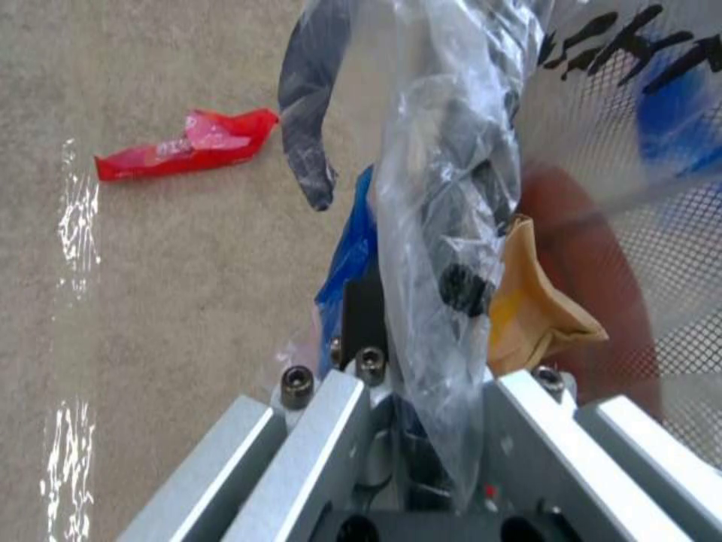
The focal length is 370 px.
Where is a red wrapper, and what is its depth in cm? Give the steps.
Pixel: (216, 140)
Edges: (119, 152), (271, 129)
Apparent span = sqrt((271 - 119)^2 + (152 - 129)^2) = 154 px
Physical span ≈ 19.9 cm
Depth = focal length * physical span / apparent span = 370 * 19.9 / 154 = 47.8 cm
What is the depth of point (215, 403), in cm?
42.8
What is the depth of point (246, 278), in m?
0.485
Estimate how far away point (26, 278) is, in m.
0.403
